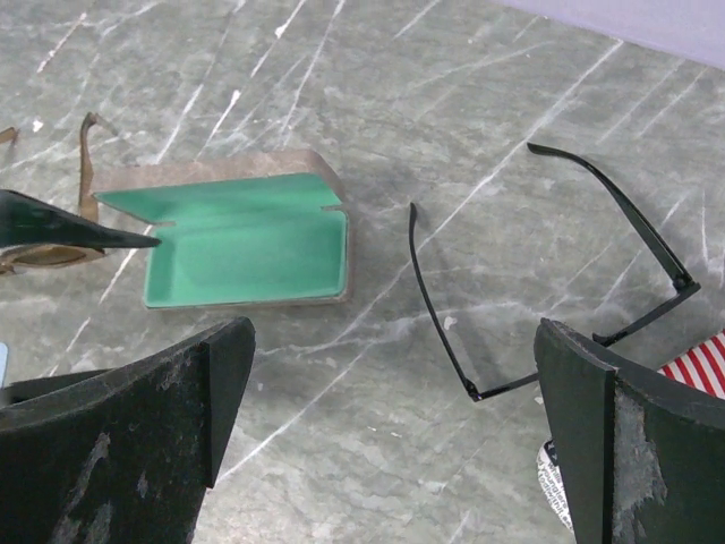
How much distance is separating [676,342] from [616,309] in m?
0.04

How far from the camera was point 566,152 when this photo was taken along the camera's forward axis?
1.115 feet

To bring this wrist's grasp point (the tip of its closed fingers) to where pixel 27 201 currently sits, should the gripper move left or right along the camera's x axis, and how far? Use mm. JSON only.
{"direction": "left", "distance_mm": 148}

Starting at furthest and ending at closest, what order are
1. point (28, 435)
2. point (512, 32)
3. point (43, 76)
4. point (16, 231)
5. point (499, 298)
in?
point (43, 76)
point (512, 32)
point (499, 298)
point (16, 231)
point (28, 435)

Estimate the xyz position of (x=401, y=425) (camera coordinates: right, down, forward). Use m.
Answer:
(0.026, 0.101, 0.322)

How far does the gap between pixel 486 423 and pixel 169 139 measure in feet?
1.16

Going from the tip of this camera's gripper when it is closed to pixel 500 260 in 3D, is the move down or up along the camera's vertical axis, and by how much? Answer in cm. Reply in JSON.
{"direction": "up", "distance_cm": 2.6}

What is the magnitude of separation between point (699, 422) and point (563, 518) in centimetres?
23.1

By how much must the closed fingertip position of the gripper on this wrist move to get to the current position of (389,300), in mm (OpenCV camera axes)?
(10, 2, 200)

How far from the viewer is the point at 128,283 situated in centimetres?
41.5

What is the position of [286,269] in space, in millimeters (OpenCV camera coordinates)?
(-56, -2, 378)

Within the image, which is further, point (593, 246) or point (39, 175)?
point (39, 175)

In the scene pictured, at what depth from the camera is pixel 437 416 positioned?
1.040 ft

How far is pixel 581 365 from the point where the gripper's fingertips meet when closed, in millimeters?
60

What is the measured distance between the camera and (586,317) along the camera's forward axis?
30.7 cm

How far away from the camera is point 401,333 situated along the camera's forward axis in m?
0.34

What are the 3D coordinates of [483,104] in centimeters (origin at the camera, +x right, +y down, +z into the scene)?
(9.4, -12.9, 37.1)

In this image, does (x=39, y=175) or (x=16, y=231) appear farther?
(x=39, y=175)

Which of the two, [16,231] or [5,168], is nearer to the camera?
[16,231]

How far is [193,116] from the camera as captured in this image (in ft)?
1.47

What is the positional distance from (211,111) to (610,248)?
34.8 centimetres

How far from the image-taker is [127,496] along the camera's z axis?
0.09 meters

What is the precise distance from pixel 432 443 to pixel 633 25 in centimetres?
33.8

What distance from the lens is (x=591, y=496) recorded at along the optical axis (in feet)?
0.32

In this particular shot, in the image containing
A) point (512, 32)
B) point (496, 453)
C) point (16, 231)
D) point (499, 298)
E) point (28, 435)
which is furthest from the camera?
point (512, 32)

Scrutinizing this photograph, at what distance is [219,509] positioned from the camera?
0.34m

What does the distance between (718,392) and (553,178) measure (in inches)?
6.74
